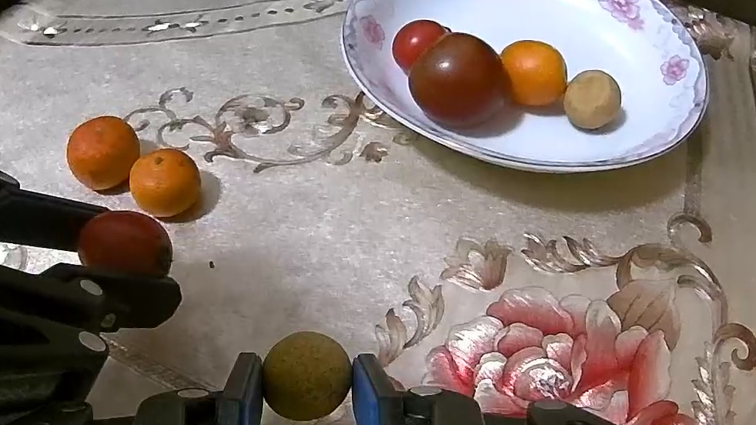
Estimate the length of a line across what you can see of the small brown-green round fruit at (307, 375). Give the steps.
Real span ≈ 2.3 cm
Edges: (307, 331), (307, 423)
Span in the image = 423 − 331 = 92 px
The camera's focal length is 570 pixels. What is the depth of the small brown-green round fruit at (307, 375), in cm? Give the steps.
Distance = focal length × real span ÷ span in the image = 570 × 2.3 ÷ 92 = 14.2 cm
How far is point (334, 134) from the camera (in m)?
0.266
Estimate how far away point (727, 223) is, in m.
0.204
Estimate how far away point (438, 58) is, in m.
0.227
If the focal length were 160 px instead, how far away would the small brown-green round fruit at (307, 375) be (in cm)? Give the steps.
Distance = focal length × real span ÷ span in the image = 160 × 2.3 ÷ 92 = 4.0 cm
